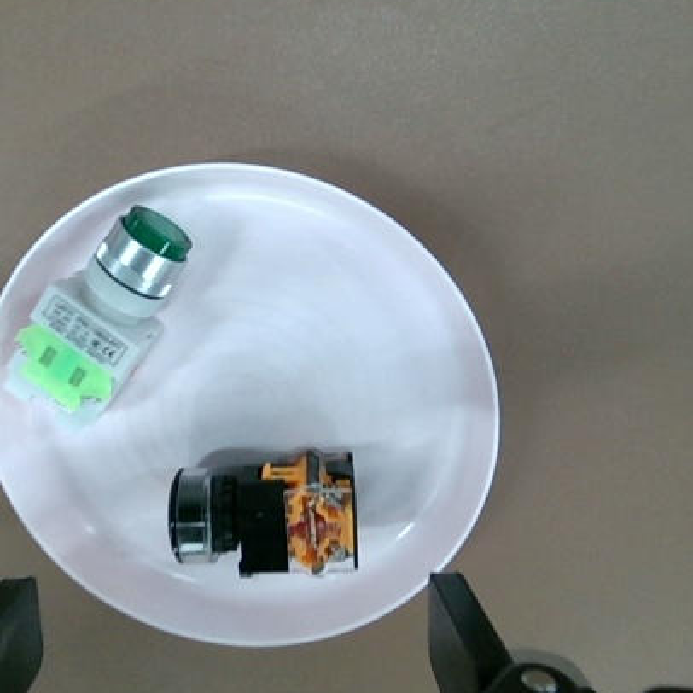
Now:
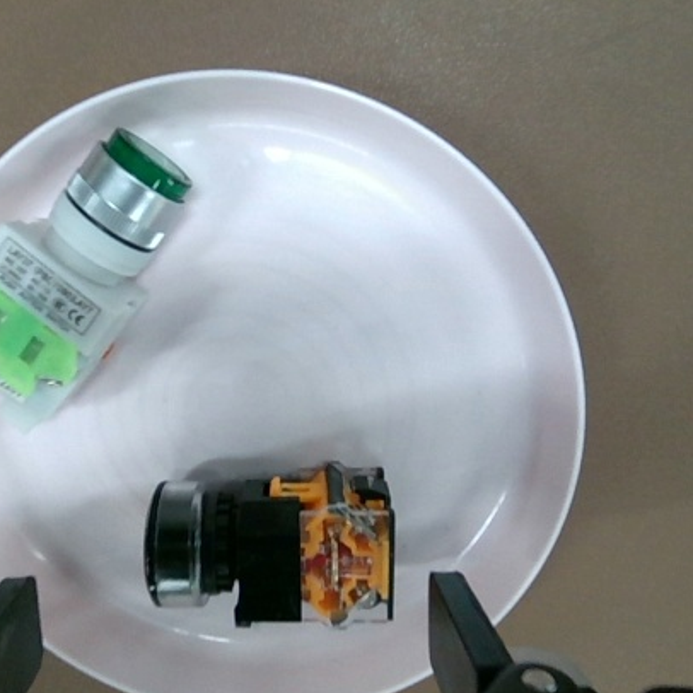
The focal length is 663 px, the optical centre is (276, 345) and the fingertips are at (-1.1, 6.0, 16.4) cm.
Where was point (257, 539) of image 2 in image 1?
[253, 511]
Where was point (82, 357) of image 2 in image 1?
[115, 381]
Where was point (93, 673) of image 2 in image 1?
[130, 613]
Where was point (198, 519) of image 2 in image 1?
[208, 497]
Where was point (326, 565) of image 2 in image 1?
[306, 530]
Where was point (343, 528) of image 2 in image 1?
[318, 502]
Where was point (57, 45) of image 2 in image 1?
[82, 134]
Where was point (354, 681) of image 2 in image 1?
[332, 617]
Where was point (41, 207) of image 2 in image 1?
[79, 263]
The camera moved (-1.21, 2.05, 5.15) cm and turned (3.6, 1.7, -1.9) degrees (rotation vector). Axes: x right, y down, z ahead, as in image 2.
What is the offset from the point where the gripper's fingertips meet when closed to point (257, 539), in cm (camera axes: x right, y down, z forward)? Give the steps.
In image 1: (253, 511)
Lens distortion: small
Corrected for the turn = (253, 511) rotated by (-3.6, -1.7, 1.9) degrees = (226, 555)
Shift in x = 226 - 257 = -31 px
Pixels from centre = 226 - 276 = -50 px
Depth = (focal length * move right - pixels from centre * move ahead) / shift = (663 * (-1.21) - (-50) * 5.15) / (-31) = (-802.23 - (-257.5)) / (-31) = -544.73 / (-31) = 17.6 cm
Right of the camera = (x - centre x) * depth / focal length = (257 - 276) * 17.6 / 663 = -0.5 cm
Down from the camera = (y - centre y) * depth / focal length = (539 - 345) * 17.6 / 663 = 5.1 cm
Offset = (right, down, depth) - fingertips = (-0.5, 5.1, 17.6) - (-1.1, 6.0, 16.4) = (0.6, -0.9, 1.2) cm
Is that point where the fingertips would close? maybe
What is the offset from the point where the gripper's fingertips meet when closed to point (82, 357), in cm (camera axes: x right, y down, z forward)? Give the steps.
In image 1: (115, 381)
Lens distortion: small
Corrected for the turn = (115, 381) rotated by (-3.6, -1.7, 1.9) degrees = (91, 418)
Shift in y = 418 - 357 = 61 px
Pixels from centre = 418 - 345 = 73 px
Depth = (focal length * move down - pixels from centre * move ahead) / shift = (663 * 2.05 - 73 * 5.15) / 61 = (1359.15 - 375.95) / 61 = 983.2 / 61 = 16.1 cm
Right of the camera = (x - centre x) * depth / focal length = (82 - 276) * 16.1 / 663 = -4.7 cm
Down from the camera = (y - centre y) * depth / focal length = (357 - 345) * 16.1 / 663 = 0.3 cm
Offset = (right, down, depth) - fingertips = (-4.7, 0.3, 16.1) - (-1.1, 6.0, 16.4) = (-3.6, -5.7, -0.3) cm
Is that point where the fingertips would close? no
